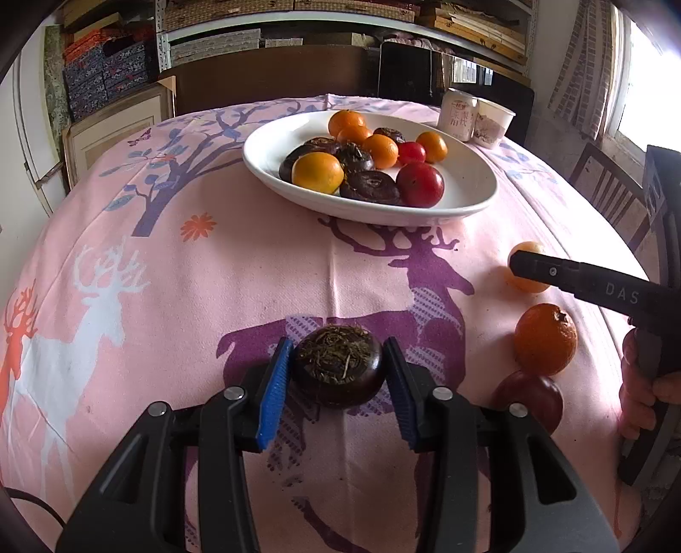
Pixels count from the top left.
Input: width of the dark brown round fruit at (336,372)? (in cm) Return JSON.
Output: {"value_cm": 4.0}
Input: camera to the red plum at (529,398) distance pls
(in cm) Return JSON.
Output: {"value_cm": 8.9}
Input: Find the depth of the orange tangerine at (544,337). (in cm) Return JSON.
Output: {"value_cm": 10.5}
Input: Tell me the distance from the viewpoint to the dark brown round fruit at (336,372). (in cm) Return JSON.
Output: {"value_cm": 10.0}
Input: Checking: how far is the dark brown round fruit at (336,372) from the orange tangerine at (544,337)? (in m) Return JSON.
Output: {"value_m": 0.111}
